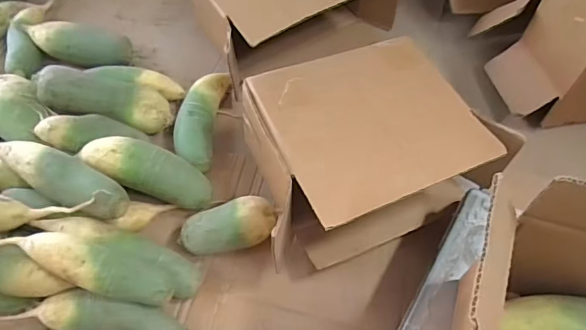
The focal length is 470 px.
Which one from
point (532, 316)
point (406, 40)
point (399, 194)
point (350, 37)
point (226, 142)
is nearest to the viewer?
point (532, 316)

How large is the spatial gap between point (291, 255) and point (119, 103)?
0.342m

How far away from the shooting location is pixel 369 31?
0.884m

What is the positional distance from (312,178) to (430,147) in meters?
0.158

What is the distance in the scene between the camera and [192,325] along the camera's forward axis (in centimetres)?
60.9

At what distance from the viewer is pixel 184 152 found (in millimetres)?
696

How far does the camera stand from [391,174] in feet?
1.818

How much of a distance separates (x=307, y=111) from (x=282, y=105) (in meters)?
0.033

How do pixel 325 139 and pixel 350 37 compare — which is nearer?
pixel 325 139

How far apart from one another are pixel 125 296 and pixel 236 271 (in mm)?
157

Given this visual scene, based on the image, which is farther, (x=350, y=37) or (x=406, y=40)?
(x=350, y=37)

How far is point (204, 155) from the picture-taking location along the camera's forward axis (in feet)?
2.237

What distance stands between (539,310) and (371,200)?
0.191m

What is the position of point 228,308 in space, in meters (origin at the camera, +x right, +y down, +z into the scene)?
(-0.085, 0.190, 0.624)

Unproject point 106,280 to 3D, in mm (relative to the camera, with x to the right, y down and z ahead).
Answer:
(-213, 132, 538)

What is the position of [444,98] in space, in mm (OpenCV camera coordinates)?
(199, -87, 620)

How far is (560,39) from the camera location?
0.680 meters

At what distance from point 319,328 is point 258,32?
1.394 feet

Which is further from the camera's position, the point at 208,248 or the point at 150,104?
the point at 150,104

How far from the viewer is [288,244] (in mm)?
651

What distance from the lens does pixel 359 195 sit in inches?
20.91

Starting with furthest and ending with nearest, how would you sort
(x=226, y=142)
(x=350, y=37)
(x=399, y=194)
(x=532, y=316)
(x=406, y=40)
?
(x=350, y=37)
(x=226, y=142)
(x=406, y=40)
(x=399, y=194)
(x=532, y=316)

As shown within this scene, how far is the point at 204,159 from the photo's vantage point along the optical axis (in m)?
0.681
